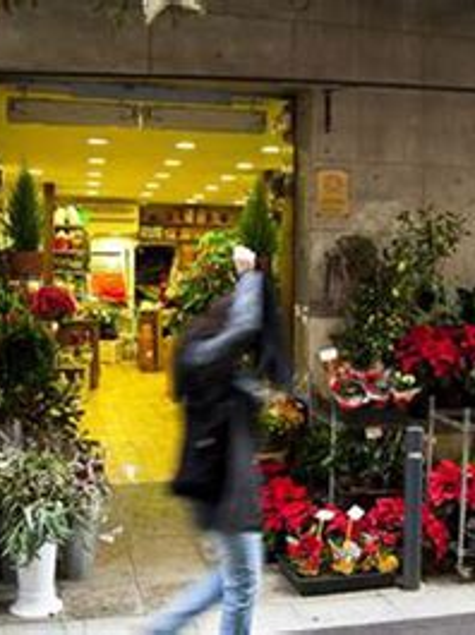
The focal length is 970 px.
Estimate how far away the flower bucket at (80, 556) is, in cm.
591.0
